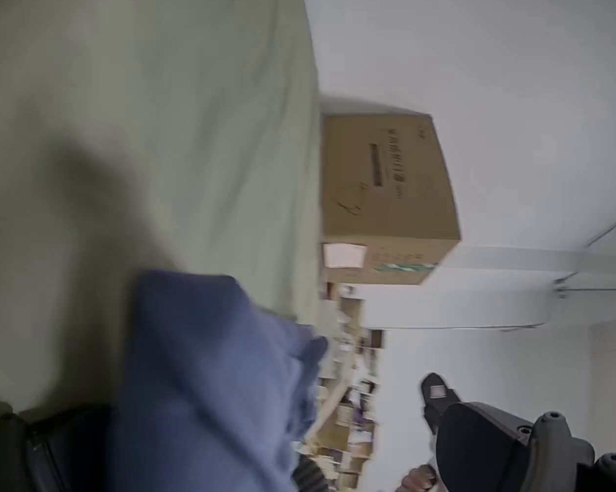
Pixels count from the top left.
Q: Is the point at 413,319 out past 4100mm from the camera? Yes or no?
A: no
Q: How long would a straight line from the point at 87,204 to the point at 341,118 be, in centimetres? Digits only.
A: 123.8
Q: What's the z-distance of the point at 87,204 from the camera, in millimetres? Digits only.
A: 61
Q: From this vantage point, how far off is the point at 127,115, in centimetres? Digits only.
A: 7.4
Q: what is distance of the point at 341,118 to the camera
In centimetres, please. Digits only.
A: 115.2
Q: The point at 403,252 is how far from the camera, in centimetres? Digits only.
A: 98.2
